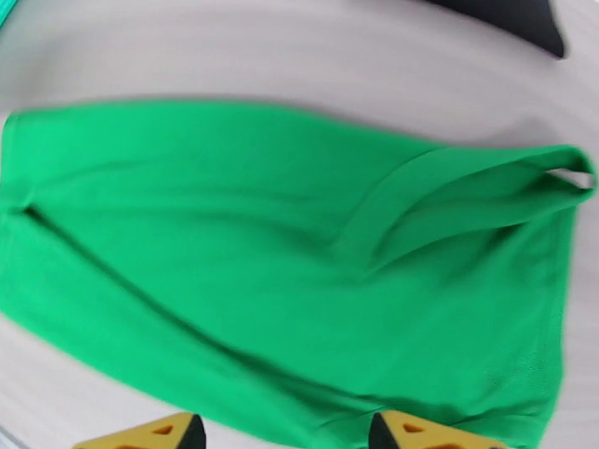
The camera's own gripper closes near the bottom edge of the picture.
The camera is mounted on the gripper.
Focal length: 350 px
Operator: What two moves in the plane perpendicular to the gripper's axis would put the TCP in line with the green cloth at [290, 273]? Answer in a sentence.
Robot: To line the gripper up with the green cloth at [290, 273] in its own frame, it should move 0.3cm left and 2.4cm down.
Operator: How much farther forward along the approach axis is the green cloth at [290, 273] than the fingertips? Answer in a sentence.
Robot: Ignoring sideways offset, the green cloth at [290, 273] is ahead of the fingertips along the gripper's axis by 13.1cm.
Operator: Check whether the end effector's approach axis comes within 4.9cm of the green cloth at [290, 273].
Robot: yes
